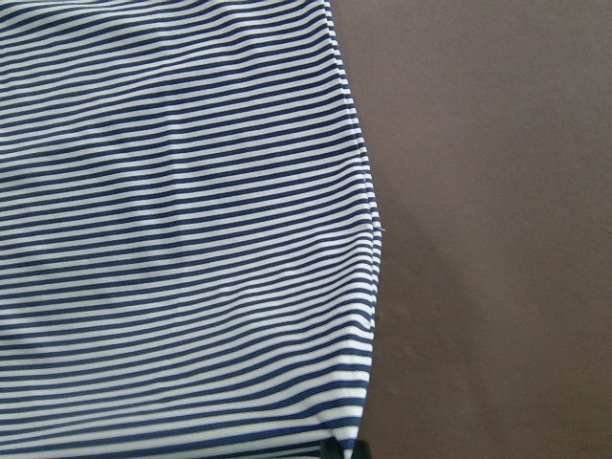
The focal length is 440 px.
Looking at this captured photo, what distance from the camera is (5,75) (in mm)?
292

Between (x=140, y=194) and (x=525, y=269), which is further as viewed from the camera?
(x=140, y=194)

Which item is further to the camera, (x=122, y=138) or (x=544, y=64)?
(x=122, y=138)

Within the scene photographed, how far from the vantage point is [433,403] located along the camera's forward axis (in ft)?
0.77

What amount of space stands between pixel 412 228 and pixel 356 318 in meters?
0.07

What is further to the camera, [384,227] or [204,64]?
[204,64]

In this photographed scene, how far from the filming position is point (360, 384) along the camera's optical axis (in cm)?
18.5

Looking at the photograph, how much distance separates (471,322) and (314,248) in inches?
3.70

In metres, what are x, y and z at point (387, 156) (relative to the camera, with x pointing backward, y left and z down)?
(-0.255, -0.046, -0.041)

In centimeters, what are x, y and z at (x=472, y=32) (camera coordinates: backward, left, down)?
(-25.6, -9.6, -11.3)

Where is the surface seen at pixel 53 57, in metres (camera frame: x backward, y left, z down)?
(-0.290, 0.167, -0.112)

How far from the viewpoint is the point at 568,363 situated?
22.9 centimetres

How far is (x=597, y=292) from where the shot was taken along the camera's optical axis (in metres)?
0.23

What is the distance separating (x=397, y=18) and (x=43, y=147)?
9.08 inches

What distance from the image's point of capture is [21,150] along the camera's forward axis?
277mm

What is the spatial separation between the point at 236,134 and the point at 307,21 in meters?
0.08

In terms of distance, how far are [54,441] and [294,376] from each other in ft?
0.39

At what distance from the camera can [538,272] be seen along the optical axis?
237 millimetres

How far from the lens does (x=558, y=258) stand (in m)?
0.24

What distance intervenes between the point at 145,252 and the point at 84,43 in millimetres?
148

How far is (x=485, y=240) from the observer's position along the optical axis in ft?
0.80
